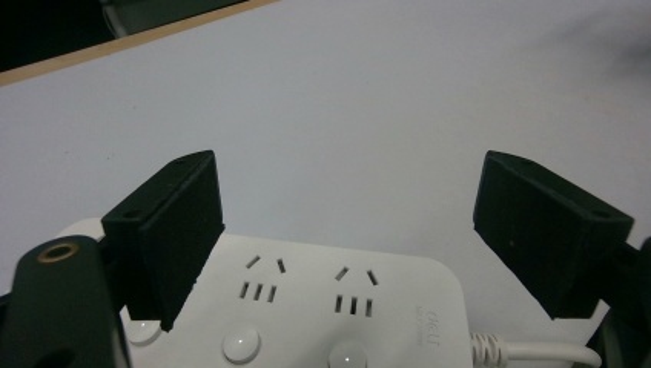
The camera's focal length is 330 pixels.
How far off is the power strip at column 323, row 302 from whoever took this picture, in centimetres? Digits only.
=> 14.4
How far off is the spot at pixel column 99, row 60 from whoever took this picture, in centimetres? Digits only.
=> 40.5
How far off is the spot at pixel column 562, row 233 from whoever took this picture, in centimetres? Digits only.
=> 7.3
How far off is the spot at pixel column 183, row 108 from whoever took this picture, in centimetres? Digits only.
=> 31.8
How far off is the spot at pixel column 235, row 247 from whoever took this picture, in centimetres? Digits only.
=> 16.6
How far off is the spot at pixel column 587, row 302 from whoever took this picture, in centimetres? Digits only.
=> 7.4
